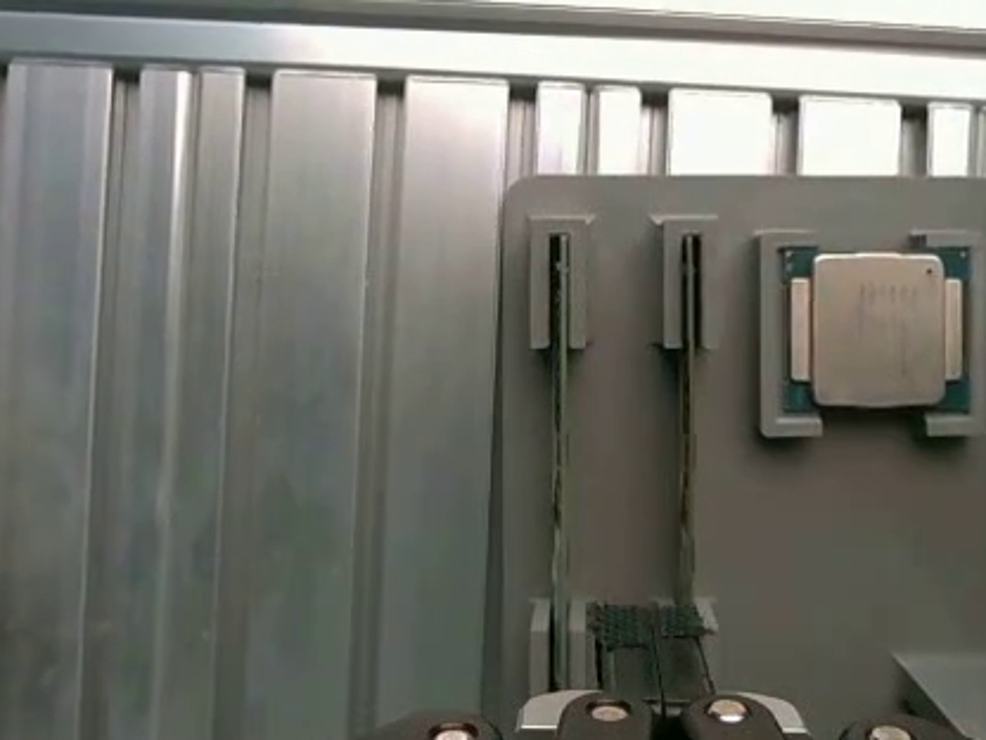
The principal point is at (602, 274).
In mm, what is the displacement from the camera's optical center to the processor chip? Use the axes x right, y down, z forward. (77, 7, 262)
